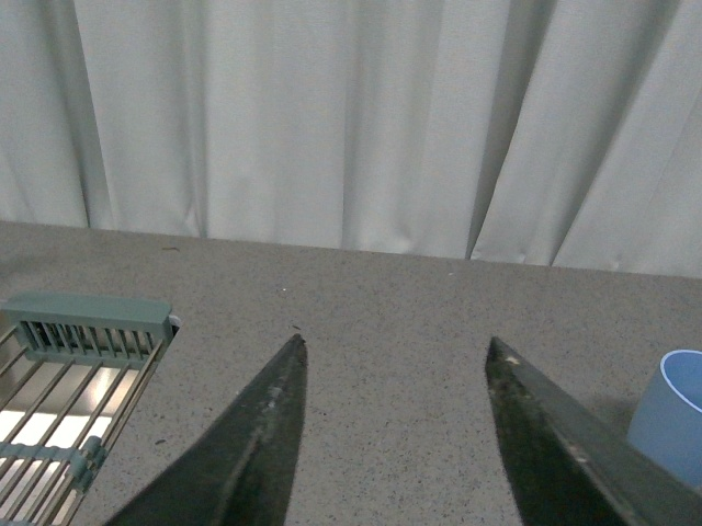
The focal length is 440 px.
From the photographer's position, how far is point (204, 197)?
649 mm

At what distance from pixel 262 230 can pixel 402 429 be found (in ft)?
1.24

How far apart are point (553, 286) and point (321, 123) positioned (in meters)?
0.39

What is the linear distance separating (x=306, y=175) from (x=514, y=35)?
0.31m

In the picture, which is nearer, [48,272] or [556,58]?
[556,58]

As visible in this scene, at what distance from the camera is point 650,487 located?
2.35 inches

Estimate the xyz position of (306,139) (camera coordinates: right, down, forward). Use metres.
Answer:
(-0.058, -0.171, 0.575)

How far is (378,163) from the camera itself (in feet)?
1.95

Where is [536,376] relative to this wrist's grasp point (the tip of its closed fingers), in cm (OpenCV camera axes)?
(2.5, 0.2, -1.8)

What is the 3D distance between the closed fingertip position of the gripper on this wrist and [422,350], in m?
0.41

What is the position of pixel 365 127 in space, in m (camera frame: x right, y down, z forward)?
(0.020, -0.186, 0.572)

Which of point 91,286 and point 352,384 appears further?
point 91,286

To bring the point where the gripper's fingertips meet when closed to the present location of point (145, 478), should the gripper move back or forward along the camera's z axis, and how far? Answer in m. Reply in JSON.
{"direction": "forward", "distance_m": 0.251}

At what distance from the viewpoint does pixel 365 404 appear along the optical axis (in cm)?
42.7

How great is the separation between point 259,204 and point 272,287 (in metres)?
0.14

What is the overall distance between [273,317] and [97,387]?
8.13 inches

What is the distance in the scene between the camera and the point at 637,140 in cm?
54.2

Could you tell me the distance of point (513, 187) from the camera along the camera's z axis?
0.59 metres

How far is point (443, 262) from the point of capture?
0.65 metres

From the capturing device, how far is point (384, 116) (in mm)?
560

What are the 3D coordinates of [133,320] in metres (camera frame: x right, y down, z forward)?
(-0.245, 0.057, 0.490)

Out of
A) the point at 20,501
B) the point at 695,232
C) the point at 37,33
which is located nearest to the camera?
the point at 20,501

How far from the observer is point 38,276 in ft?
1.88

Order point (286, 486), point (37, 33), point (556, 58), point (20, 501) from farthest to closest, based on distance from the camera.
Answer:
point (37, 33) → point (556, 58) → point (20, 501) → point (286, 486)

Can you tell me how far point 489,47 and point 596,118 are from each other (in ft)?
0.58

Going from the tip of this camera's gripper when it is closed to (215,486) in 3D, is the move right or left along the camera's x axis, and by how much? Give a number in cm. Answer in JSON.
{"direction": "left", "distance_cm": 2.9}

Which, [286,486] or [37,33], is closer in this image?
[286,486]
